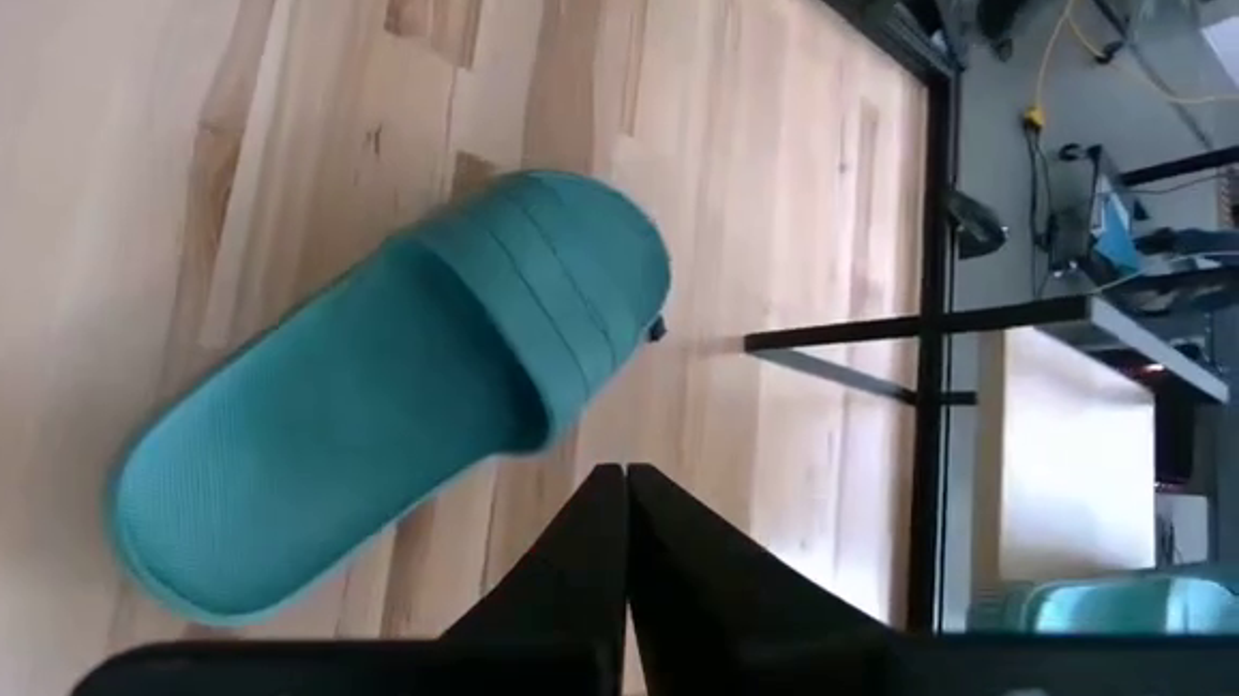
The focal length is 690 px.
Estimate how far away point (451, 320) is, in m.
0.296
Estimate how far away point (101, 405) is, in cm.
23.2
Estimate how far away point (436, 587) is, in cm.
29.9
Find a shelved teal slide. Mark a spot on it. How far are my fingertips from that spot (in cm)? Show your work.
Where the fingertips would meet: pixel (632, 493), depth ≈ 10.9 cm
Shelved teal slide: pixel (436, 365), depth ≈ 29.4 cm
Forward = object depth - fingertip depth = 29.4 - 10.9 = 18.5 cm
Right of the fingertips ≈ -6.5 cm
Down from the fingertips ≈ -2.3 cm
Straight-line distance = √(forward² + right² + down²) = √(18.5² + (-6.5)² + (-2.3)²) = 19.7 cm
